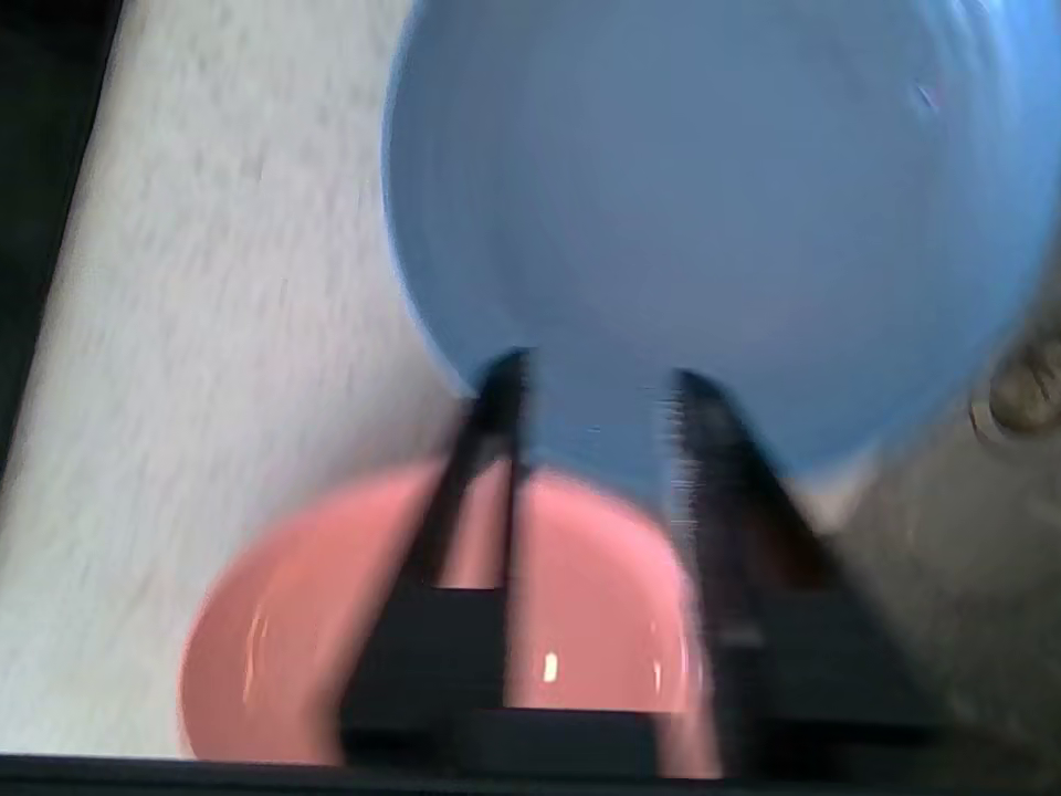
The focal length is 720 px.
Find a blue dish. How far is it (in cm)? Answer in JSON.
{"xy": [728, 189], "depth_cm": 24.0}
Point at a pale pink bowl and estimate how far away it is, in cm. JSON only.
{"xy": [605, 656], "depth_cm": 29.2}
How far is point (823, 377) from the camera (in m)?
0.26
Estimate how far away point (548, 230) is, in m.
0.24
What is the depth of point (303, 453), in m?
0.26
